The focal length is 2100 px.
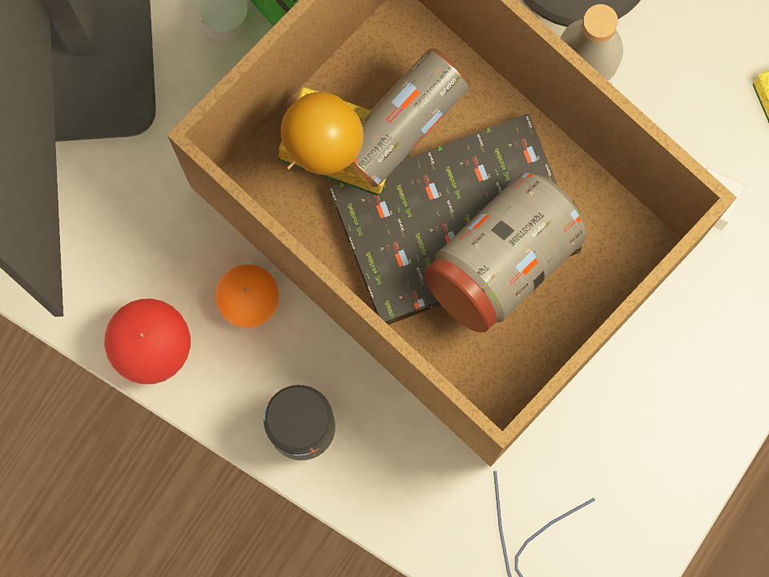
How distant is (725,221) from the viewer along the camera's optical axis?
2003mm

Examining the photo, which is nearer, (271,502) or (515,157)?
(515,157)

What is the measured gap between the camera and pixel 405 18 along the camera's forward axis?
2.073 meters

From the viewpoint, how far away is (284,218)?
6.700 ft

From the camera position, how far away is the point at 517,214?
191.6 cm

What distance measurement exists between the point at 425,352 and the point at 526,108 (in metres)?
0.261

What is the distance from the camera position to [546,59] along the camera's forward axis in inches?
74.51

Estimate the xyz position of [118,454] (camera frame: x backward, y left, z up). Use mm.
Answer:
(-2630, 333, -209)

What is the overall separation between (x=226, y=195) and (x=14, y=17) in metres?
0.249

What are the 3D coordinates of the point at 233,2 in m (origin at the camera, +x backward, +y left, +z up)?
(-2.040, 0.147, 0.278)

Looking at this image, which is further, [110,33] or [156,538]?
[156,538]

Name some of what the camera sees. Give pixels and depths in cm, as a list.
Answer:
- can [408,114]: 192.8 cm

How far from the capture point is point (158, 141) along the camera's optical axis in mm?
2057

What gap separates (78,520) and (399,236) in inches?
31.65

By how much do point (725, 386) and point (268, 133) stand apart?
1.664 feet

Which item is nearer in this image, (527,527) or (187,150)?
(187,150)

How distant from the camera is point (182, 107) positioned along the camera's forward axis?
2.063m

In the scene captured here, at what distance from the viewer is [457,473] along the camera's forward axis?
2006 millimetres
